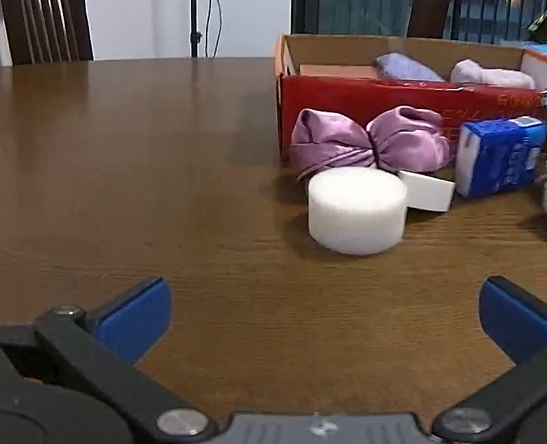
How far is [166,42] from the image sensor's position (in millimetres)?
1947

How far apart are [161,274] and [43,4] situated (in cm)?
94.6

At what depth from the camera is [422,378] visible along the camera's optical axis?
196 millimetres

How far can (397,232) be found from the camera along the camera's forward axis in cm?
27.9

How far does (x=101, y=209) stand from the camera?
1.065 ft

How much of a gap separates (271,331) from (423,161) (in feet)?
0.570

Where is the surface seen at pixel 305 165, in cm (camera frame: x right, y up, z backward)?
(2.2, 3.8, -33.0)

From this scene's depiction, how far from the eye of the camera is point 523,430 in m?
0.057

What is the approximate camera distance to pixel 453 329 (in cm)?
22.1

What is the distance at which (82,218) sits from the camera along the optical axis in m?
0.314

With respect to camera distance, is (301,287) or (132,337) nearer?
(132,337)

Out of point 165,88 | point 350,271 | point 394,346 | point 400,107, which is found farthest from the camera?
point 165,88

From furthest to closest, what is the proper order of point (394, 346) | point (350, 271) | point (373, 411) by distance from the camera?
point (350, 271), point (394, 346), point (373, 411)

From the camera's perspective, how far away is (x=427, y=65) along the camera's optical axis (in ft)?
1.840

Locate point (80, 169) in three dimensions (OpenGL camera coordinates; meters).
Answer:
(-0.161, 0.040, -0.382)

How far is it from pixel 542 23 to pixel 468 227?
3.896 meters

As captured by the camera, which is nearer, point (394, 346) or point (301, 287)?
point (394, 346)

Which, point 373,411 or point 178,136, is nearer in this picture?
point 373,411

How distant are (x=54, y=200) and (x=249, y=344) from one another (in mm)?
205

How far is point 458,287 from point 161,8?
6.420ft

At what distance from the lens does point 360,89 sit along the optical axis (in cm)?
35.9

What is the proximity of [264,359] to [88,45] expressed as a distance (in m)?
1.153

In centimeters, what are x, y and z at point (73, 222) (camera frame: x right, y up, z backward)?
(-13.5, -0.3, -31.0)
